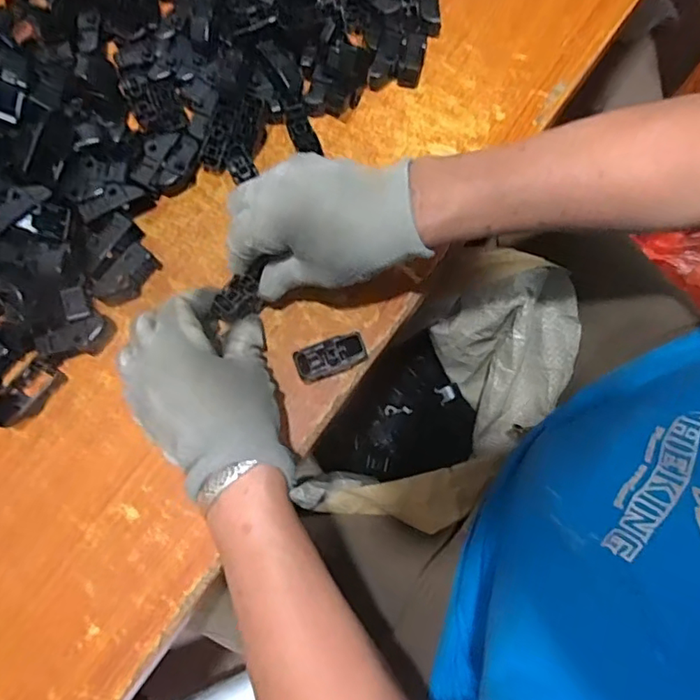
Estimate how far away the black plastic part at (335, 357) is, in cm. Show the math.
Edges: (296, 370), (365, 345)
True size ≈ 5.2 cm
Size in pixels = √((365 - 296)² + (370 - 345)²) = 73 px
Focal length ≈ 540 px
Distance = focal length × true size / size in pixels = 540 × 5.2 / 73 = 38.5 cm
